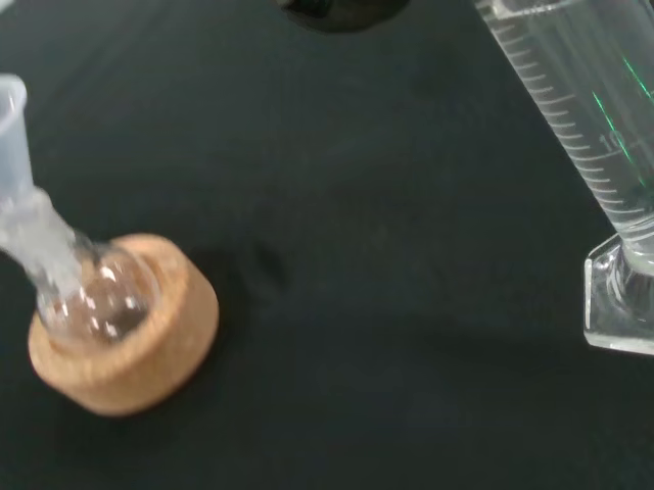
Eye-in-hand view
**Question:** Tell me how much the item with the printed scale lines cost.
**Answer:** I can't tell its price from the photo.

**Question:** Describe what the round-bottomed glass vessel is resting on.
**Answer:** It is resting in a round cork ring.

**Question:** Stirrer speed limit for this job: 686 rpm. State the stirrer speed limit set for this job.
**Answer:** 686 rpm.

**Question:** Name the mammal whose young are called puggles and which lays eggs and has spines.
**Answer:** It is the echidna.

**Question:** Say the depth of the point at x=186, y=133. Give it in m.
**Answer:** Around 0.398 m.

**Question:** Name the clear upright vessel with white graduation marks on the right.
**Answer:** A graduated cylinder.

